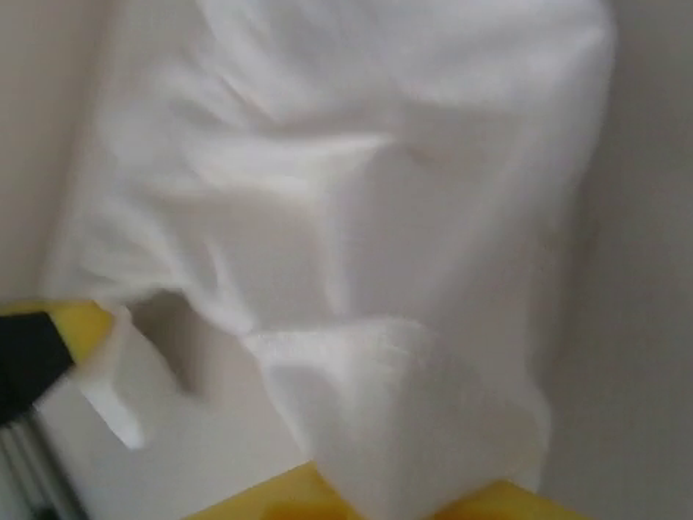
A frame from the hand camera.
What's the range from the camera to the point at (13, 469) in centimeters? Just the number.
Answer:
63.5
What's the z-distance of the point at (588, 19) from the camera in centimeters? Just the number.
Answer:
21.0
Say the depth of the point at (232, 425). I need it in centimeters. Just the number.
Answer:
35.9
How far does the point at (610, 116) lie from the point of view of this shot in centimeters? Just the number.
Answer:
21.3
